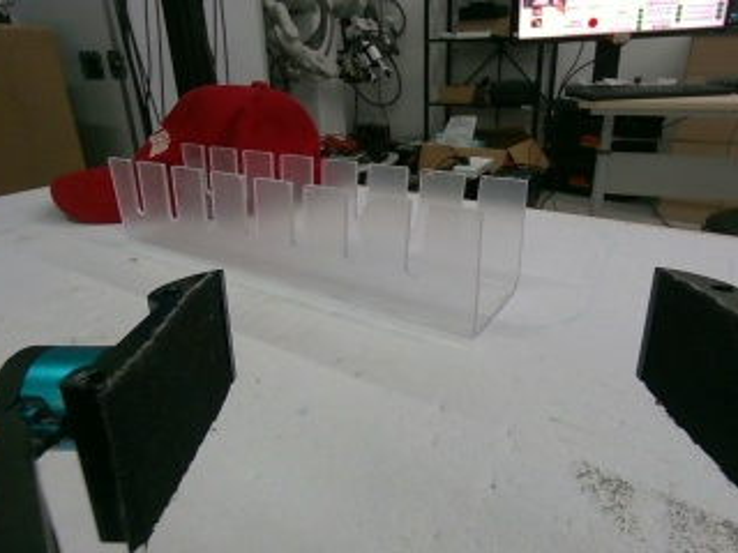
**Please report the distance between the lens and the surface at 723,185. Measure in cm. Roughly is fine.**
158 cm

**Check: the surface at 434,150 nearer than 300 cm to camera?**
yes

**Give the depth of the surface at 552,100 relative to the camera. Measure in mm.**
2627 mm

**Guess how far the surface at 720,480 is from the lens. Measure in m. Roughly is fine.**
0.16 m

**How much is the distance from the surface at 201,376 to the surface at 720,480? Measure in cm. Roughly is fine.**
17 cm

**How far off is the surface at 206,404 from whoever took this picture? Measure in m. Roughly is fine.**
0.09 m

